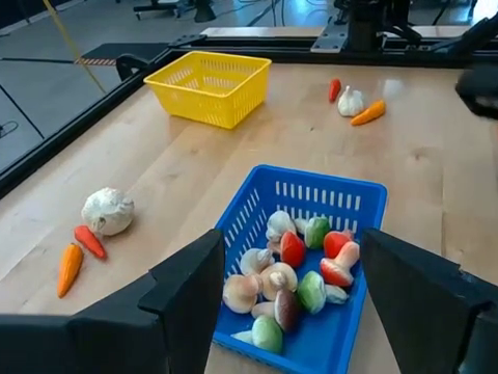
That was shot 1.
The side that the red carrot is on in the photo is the left.
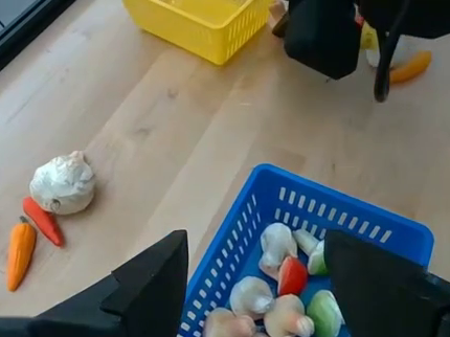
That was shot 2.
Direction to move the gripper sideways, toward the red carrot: left.
